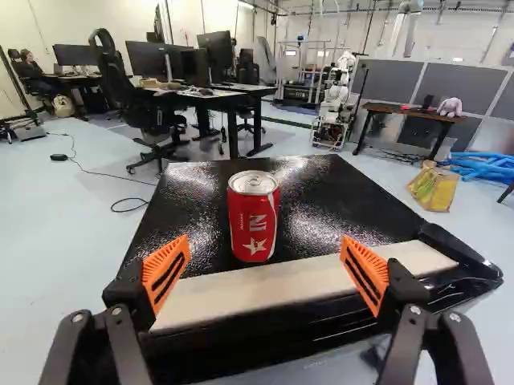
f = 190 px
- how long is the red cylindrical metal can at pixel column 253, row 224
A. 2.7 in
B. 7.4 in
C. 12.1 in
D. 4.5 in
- D.
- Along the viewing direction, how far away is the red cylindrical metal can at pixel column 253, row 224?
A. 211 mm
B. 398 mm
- A.
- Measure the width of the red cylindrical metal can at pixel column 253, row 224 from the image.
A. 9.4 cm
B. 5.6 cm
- B.
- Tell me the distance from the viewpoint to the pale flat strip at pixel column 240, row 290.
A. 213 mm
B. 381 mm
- A.
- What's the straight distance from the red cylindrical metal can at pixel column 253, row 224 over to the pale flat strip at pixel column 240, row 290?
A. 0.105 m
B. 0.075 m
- B.
